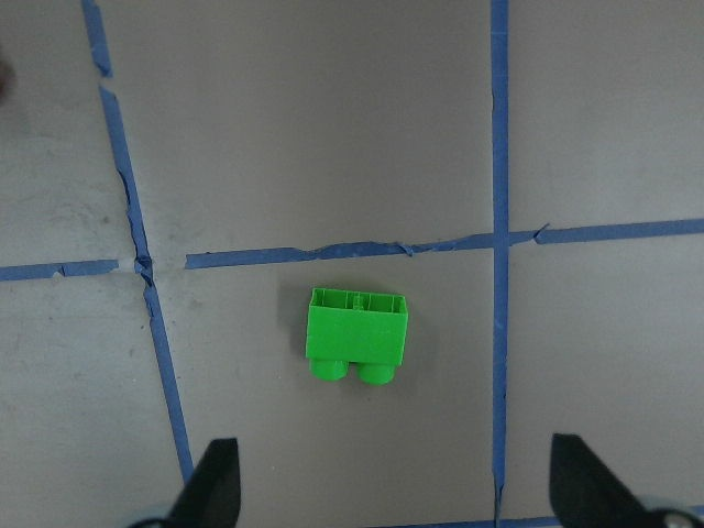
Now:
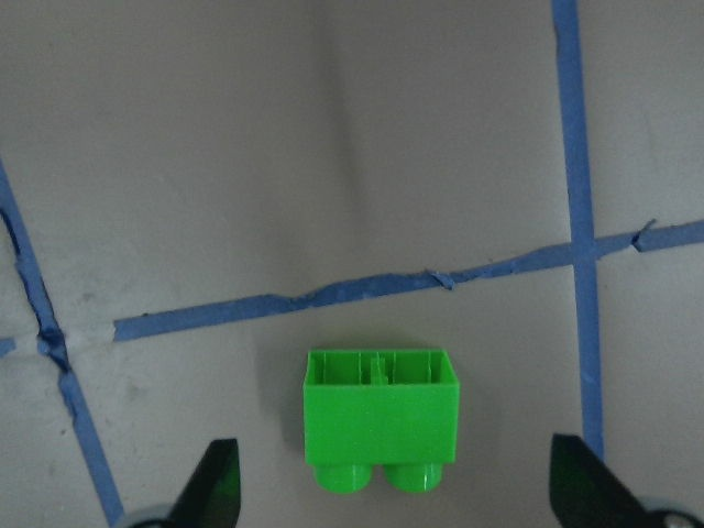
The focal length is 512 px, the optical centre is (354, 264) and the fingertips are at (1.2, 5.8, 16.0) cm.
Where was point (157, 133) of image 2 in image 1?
[229, 135]
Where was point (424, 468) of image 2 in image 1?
[382, 367]
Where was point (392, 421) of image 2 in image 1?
[363, 334]
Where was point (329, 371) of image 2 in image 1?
[326, 301]
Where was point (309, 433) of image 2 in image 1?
[309, 336]
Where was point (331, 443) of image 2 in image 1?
[323, 344]
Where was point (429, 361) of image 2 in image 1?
[392, 302]
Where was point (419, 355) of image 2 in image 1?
[386, 298]
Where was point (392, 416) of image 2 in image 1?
[363, 330]
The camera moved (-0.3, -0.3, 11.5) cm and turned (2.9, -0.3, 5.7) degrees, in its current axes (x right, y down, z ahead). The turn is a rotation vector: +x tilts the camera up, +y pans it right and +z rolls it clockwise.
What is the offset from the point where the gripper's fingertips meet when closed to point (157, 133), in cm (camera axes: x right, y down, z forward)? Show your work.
Match in image 1: (229, 135)
Lens distortion: small
Without the rotation = (229, 135) rotated by (-2.9, 0.3, -5.7) degrees = (222, 175)
Shift in x = 222 - 157 = 65 px
Pixels from centre = 222 - 354 = -132 px
Depth = (focal length × move right - pixels from centre × move ahead) / shift = (512 × (-0.3) - (-132) × 11.5) / 65 = (-153.6 - (-1518)) / 65 = 1364.4 / 65 = 21.0 cm
Right of the camera = (x - centre x) × depth / focal length = (157 - 354) × 21.0 / 512 = -8.1 cm
Down from the camera = (y - centre y) × depth / focal length = (133 - 264) × 21.0 / 512 = -5.4 cm
From the fingertips = (right, down, depth) - fingertips = (-8.1, -5.4, 21.0) - (1.2, 5.8, 16.0) = (-9.3, -11.2, 5.0) cm
If I closed now, would that point be between the fingertips? no
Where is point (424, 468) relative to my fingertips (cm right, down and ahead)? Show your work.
Match in image 1: (382, 367)
Lens distortion: small
Without the rotation = (382, 367) rotated by (-2.9, 0.3, -5.7) degrees = (397, 391)
Shift in y = 391 - 468 = -77 px
Pixels from centre = 391 - 264 = 127 px
Depth = (focal length × move down - pixels from centre × move ahead) / shift = (512 × (-0.3) - 127 × 11.5) / (-77) = (-153.6 - 1460.5) / (-77) = -1614.1 / (-77) = 21.0 cm
Right of the camera = (x - centre x) × depth / focal length = (424 - 354) × 21.0 / 512 = 2.9 cm
Down from the camera = (y - centre y) × depth / focal length = (468 - 264) × 21.0 / 512 = 8.4 cm
From the fingertips = (right, down, depth) - fingertips = (2.9, 8.4, 21.0) - (1.2, 5.8, 16.0) = (1.7, 2.6, 5.0) cm
If I closed now, would that point be between the fingertips? no
